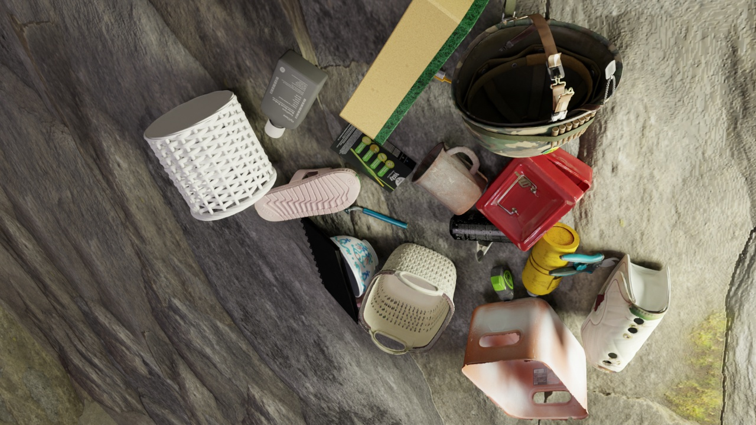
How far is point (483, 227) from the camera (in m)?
1.00
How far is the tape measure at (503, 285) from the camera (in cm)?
110.4
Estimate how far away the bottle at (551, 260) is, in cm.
102.8
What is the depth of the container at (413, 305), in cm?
117.4
